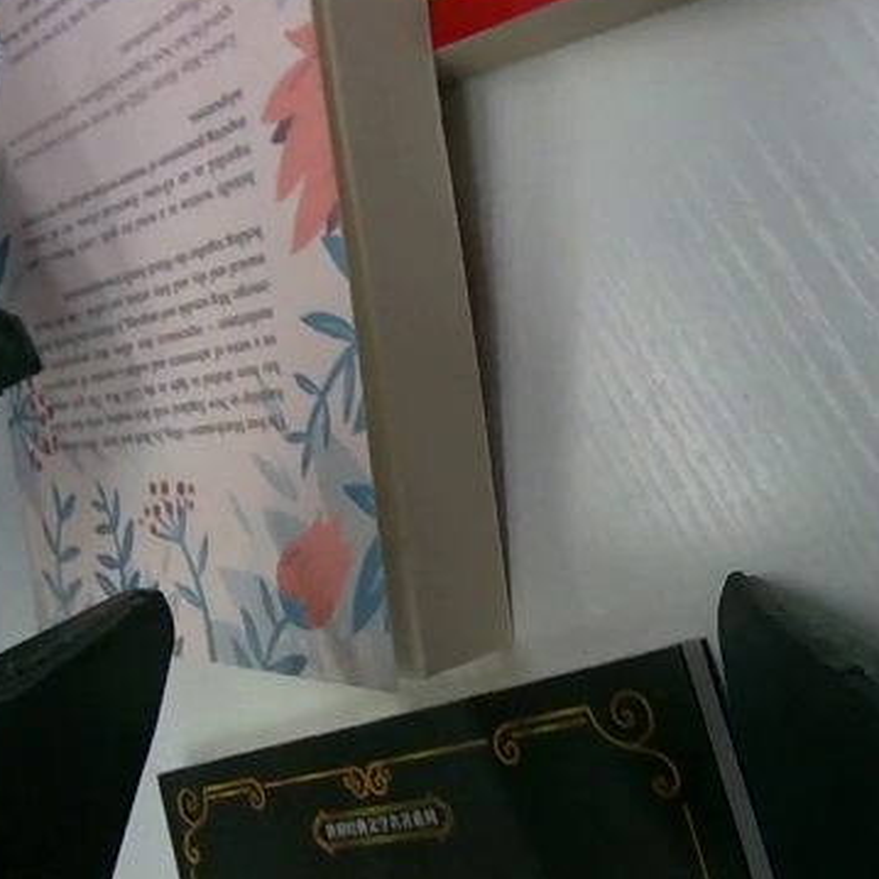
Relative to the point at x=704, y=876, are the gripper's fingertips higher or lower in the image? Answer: higher
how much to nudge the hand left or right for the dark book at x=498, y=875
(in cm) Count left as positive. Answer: -0.9
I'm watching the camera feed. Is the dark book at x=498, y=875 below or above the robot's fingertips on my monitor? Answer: below
